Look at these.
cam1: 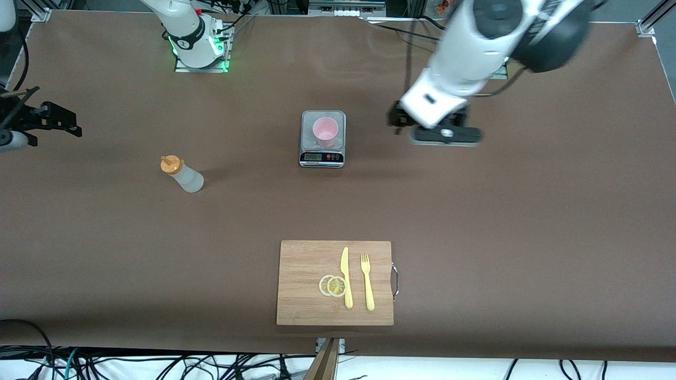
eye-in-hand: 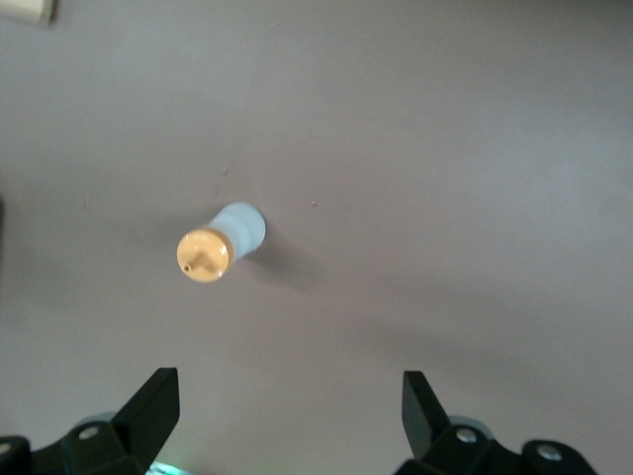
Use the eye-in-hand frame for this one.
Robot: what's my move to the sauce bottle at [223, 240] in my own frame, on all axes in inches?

About 3.3 inches to the left, 1.3 inches up and 8.8 inches forward.

